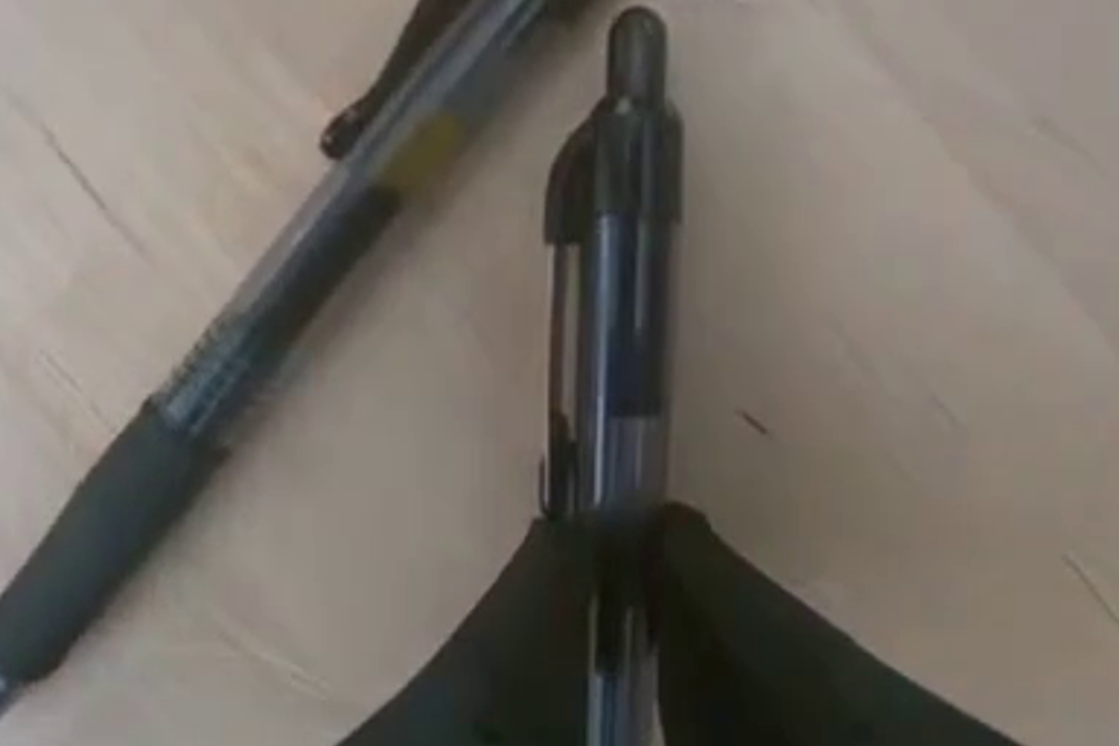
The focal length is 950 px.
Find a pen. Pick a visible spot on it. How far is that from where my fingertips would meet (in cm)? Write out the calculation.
Where the fingertips would meet: pixel (639, 569), depth ≈ 10.9 cm
Pen: pixel (616, 185), depth ≈ 7.9 cm
Forward = object depth - fingertip depth = 7.9 - 10.9 = -3.0 cm
Right of the fingertips ≈ -0.5 cm
Down from the fingertips ≈ -3.7 cm
Straight-line distance = sqrt(forward^2 + right^2 + down^2) = sqrt((-3.0)^2 + (-0.5)^2 + (-3.7)^2) = 4.8 cm
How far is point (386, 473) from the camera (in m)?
0.090
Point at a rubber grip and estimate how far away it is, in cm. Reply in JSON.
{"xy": [155, 467], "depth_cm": 8.9}
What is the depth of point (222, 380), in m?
0.088
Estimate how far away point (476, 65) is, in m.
0.079
